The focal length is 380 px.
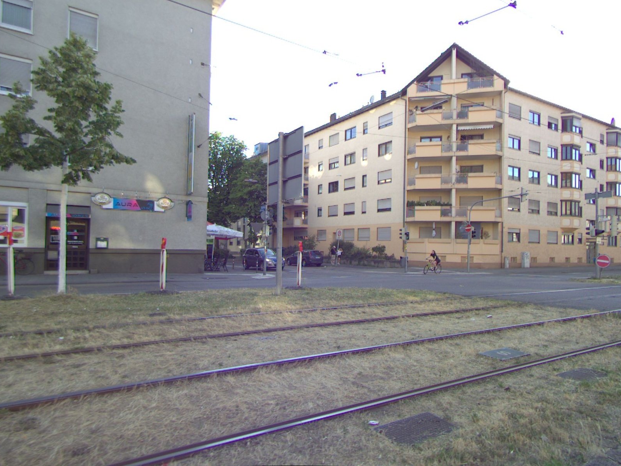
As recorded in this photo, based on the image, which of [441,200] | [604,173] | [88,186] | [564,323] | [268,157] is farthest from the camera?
[604,173]

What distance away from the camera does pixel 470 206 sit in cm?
3374

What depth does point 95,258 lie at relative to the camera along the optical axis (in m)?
17.6

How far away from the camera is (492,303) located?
9.45 meters

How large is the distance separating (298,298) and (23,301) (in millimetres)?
5595

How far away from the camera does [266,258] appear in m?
27.9

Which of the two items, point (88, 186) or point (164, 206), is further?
point (164, 206)

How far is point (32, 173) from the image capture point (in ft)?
53.1

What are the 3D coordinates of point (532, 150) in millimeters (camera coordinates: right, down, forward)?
(21677, -7696, 38250)

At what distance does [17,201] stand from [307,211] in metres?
36.4

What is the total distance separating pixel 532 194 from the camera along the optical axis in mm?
38027

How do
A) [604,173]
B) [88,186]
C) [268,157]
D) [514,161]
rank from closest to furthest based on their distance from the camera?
[268,157] → [88,186] → [514,161] → [604,173]

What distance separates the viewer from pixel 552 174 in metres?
40.5

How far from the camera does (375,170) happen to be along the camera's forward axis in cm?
3985

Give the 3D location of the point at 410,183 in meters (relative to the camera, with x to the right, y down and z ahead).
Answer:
(9.02, -4.29, 34.96)

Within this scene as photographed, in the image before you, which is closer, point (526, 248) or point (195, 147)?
point (195, 147)

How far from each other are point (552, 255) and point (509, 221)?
26.8 feet

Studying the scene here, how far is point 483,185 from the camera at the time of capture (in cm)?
3448

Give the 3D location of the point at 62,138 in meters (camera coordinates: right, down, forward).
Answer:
(-5.40, -1.97, 8.13)

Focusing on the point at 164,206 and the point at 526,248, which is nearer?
the point at 164,206

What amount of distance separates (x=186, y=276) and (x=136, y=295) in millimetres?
8079

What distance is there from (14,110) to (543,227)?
4329 centimetres

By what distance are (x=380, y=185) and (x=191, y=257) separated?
2413 centimetres
